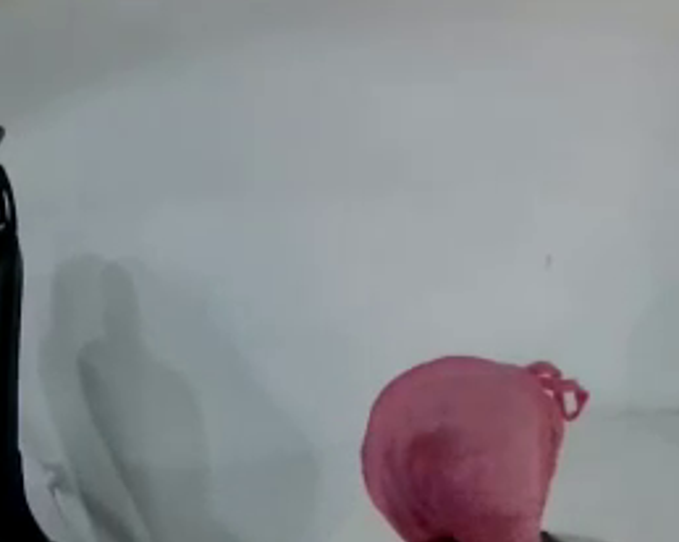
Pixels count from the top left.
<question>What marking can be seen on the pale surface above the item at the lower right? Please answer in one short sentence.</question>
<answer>There is a small dark speck on the pale surface.</answer>
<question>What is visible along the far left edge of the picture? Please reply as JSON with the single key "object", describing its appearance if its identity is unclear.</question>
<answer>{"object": "tall black object, partly out of view"}</answer>
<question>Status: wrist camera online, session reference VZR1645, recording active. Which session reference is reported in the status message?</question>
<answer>Session reference VZR1645</answer>
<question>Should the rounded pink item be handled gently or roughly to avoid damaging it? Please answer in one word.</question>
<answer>Gently</answer>
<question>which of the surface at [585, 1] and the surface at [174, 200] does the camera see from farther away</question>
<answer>surface at [174, 200]</answer>
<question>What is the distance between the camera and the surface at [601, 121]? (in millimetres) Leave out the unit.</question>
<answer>442</answer>
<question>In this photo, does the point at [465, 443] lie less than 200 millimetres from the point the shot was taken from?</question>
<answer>Yes</answer>
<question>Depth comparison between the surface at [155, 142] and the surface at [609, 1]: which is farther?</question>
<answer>surface at [155, 142]</answer>
